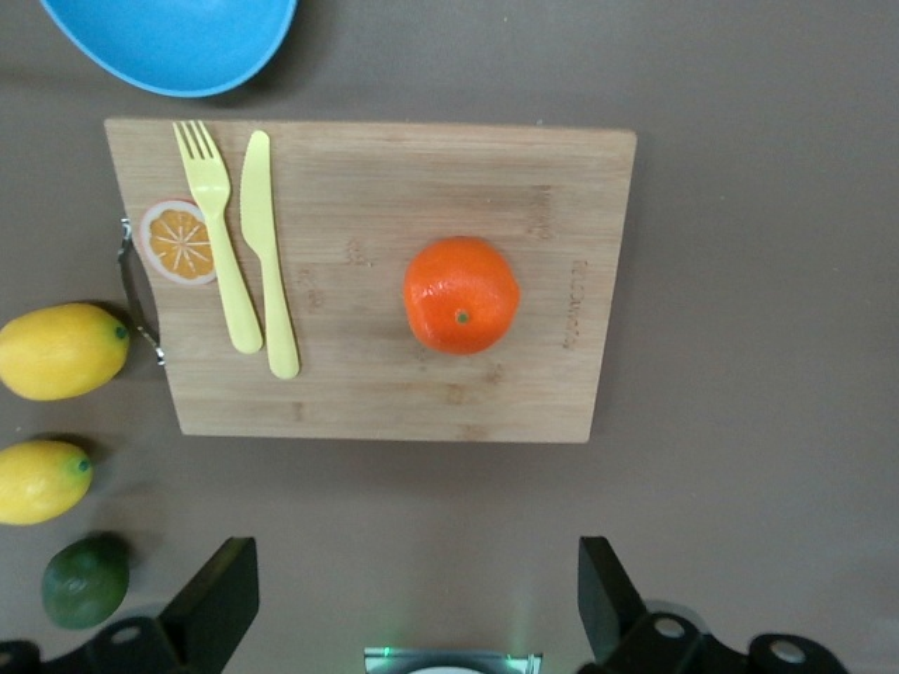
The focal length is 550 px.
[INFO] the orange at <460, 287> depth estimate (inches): 12.8
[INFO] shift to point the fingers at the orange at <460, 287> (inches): right by 0.5 / up by 3.2
